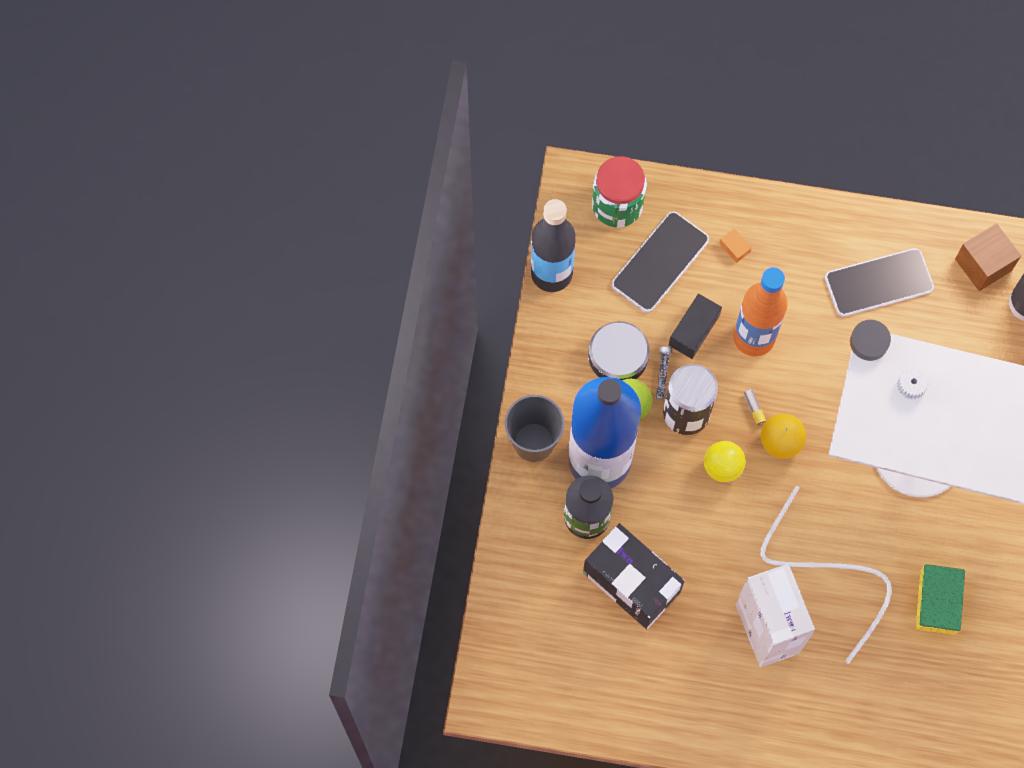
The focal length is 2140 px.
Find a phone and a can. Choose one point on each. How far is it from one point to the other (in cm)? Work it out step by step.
Phone: at (660, 262), depth ~ 306.1 cm
Can: at (619, 351), depth ~ 299.0 cm
Difference in the image plane ~ 14.3 cm
Depth difference = 306.1 - 299.0 = 7.1 cm
Distance = sqrt(difference in the image plane**2 + depth difference**2) = sqrt(14.3**2 + 7.1**2) = 16.0 cm
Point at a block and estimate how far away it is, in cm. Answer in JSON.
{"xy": [735, 245], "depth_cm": 305.8}
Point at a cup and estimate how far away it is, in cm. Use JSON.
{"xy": [534, 426], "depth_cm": 298.8}
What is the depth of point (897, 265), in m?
3.060
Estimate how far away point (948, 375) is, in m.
2.824
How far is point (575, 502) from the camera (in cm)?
284.3
